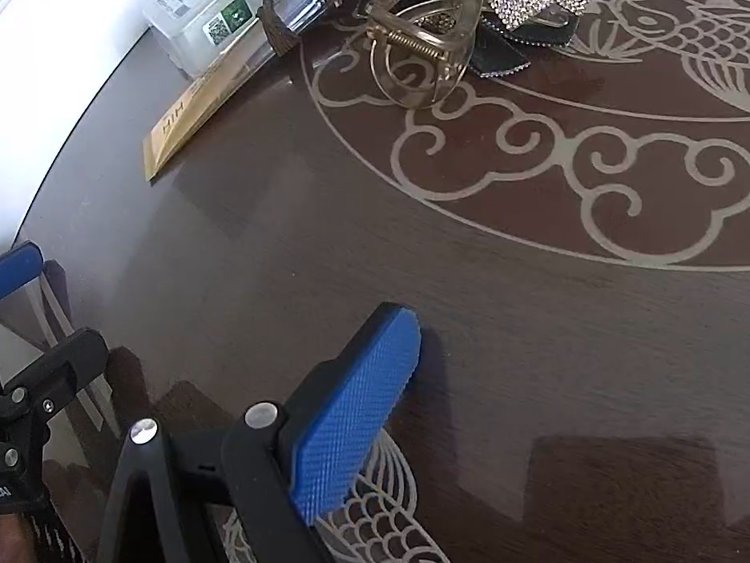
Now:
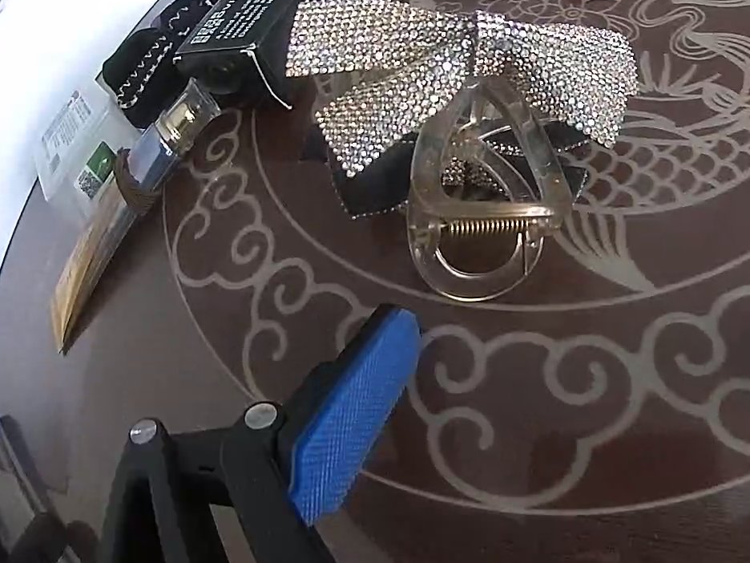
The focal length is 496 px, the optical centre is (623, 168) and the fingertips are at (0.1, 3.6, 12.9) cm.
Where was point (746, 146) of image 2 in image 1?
out of view
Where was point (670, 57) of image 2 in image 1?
out of view
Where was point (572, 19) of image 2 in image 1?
out of view
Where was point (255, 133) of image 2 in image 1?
[406, 0]
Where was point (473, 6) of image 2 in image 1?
out of view
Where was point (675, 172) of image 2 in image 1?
out of view
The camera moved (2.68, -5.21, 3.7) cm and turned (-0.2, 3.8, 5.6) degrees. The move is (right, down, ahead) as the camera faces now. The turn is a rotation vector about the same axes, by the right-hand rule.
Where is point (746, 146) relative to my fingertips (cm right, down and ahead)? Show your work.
Match in image 1: out of view, so can't triangulate
Estimated depth ≈ 14.8 cm
Right of the camera = (x − centre x) × depth ÷ focal length = (746 − 623) × 14.8 ÷ 496 = 3.7 cm
Down from the camera = (y − centre y) × depth ÷ focal length = (146 − 168) × 14.8 ÷ 496 = -0.7 cm
Offset = (right, down, depth) − fingertips = (3.7, -0.7, 14.8) − (0.1, 3.6, 12.9) = (3.6, -4.3, 1.9) cm
Between the fingers? no
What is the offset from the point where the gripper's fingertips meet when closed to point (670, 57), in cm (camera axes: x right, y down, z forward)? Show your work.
Match in image 1: out of view, so can't triangulate
Estimated depth ≈ 17.2 cm
Right of the camera = (x − centre x) × depth ÷ focal length = (670 − 623) × 17.2 ÷ 496 = 1.6 cm
Down from the camera = (y − centre y) × depth ÷ focal length = (57 − 168) × 17.2 ÷ 496 = -3.8 cm
Offset = (right, down, depth) − fingertips = (1.6, -3.8, 17.2) − (0.1, 3.6, 12.9) = (1.5, -7.4, 4.3) cm
Between the fingers? no
